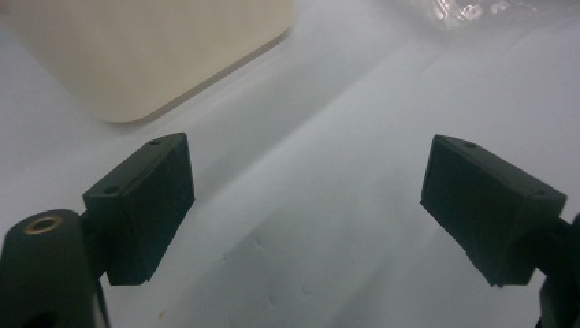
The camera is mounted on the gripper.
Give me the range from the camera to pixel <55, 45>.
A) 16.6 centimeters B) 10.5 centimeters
B)
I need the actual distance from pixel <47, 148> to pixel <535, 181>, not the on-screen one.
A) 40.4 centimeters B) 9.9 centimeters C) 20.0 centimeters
C)
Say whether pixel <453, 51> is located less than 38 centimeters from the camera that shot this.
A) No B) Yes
B)
